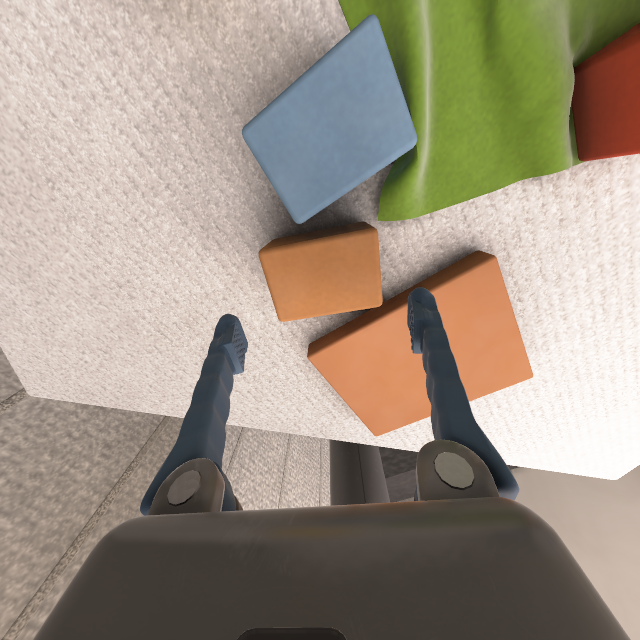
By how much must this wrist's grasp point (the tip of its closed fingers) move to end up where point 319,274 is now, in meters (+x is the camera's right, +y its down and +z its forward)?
(-0.003, -0.038, 0.017)

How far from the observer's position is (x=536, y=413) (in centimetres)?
35.2

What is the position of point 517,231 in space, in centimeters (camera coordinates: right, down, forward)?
(19.9, -8.9, 23.0)

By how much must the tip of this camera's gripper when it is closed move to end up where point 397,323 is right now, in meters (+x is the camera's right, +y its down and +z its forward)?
(0.082, 0.005, 0.072)

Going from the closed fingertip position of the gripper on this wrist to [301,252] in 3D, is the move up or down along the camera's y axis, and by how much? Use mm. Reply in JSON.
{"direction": "up", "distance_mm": 54}

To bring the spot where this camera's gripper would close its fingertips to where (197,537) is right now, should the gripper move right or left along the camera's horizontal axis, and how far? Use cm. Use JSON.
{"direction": "left", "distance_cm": 2.8}

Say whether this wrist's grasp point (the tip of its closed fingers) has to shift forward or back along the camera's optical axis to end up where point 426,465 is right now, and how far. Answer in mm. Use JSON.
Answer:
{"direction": "back", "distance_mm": 115}

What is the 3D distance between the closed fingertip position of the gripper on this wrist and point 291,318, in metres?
0.048

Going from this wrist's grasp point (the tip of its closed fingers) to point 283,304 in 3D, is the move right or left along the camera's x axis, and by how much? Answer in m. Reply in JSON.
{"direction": "left", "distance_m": 0.036}

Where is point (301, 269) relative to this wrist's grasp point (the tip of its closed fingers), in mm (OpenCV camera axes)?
(-18, -42, 16)

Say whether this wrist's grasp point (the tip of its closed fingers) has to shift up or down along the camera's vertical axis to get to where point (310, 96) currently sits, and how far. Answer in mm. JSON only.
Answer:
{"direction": "up", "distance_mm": 137}

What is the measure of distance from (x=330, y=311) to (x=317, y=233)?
0.072 meters

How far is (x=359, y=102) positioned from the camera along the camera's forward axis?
0.141 meters

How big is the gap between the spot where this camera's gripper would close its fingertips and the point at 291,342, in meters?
0.133

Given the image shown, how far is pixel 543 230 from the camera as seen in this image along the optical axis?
229 mm

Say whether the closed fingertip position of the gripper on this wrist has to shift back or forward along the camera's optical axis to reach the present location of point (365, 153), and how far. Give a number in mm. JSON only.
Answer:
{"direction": "back", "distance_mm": 23}

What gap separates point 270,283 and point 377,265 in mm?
93

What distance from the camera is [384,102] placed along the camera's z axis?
0.463 feet

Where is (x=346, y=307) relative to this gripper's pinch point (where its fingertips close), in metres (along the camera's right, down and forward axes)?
(0.022, -0.011, 0.031)

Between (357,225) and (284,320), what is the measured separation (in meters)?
0.109
